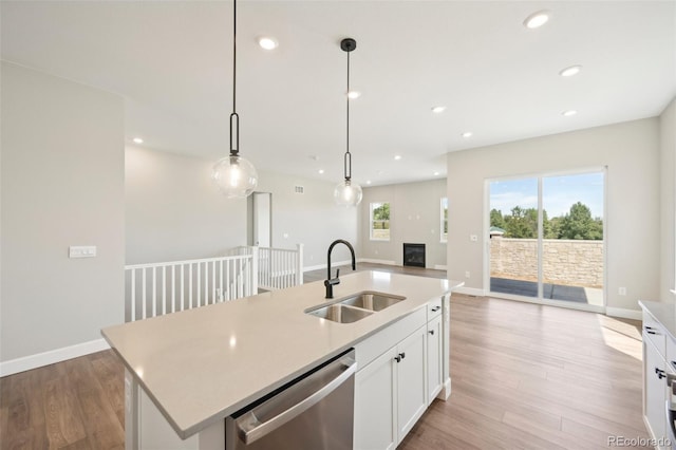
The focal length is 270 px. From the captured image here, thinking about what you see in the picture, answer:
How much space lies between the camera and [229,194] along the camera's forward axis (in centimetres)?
181

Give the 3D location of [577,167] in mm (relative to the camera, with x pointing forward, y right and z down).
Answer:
(4273, 3721, -895)

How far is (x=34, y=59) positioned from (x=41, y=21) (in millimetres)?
705

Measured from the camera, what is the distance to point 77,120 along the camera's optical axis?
2820 millimetres

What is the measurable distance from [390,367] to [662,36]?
3.20 metres

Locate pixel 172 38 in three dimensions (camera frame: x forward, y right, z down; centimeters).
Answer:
(213, -128, -145)

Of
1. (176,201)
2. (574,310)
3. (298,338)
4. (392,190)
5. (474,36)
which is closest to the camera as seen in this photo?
(298,338)

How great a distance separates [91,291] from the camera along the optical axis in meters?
2.89

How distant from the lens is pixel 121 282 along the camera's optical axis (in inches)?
122

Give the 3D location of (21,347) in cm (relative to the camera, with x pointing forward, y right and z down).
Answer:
(253, -291, 112)

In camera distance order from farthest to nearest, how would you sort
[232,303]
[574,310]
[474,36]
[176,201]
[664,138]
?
[176,201] > [574,310] > [664,138] > [474,36] > [232,303]

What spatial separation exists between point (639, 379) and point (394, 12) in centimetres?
364

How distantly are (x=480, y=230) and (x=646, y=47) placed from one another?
3.29 meters

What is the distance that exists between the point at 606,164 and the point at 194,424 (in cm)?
566

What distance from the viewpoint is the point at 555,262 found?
15.0 feet

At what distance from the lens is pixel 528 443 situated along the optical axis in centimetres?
174

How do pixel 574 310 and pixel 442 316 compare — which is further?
pixel 574 310

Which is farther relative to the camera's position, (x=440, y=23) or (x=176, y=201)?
(x=176, y=201)

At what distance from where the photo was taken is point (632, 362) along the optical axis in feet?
8.84

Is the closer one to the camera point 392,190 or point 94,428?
point 94,428

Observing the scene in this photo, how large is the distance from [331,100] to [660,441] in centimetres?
361

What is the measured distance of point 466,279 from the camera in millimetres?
5324

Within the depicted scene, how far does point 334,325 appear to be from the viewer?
1.36 m
